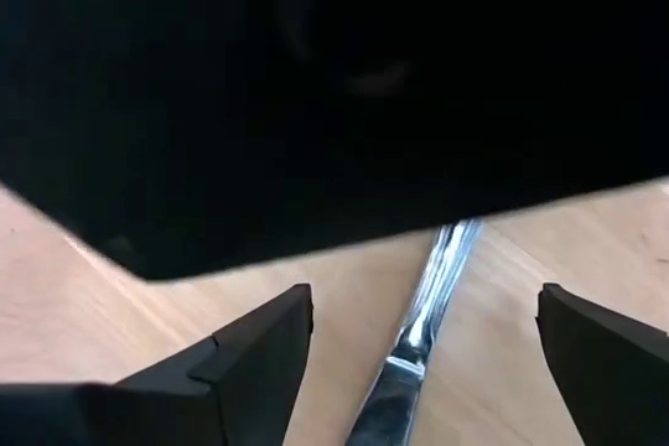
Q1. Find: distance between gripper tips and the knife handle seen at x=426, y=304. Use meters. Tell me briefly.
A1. Approximately 0.010 m.

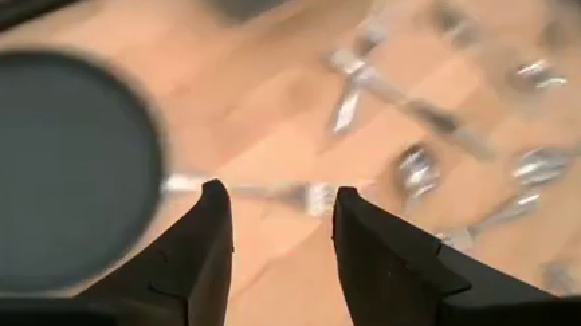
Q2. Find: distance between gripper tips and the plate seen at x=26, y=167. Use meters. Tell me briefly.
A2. Approximately 0.270 m.

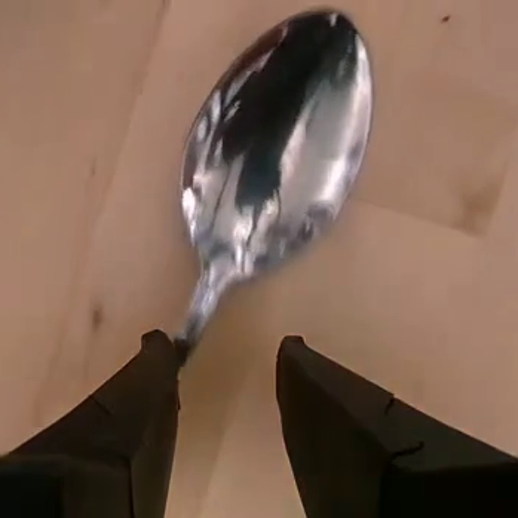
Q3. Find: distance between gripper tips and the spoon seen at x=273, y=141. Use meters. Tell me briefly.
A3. Approximately 0.048 m.

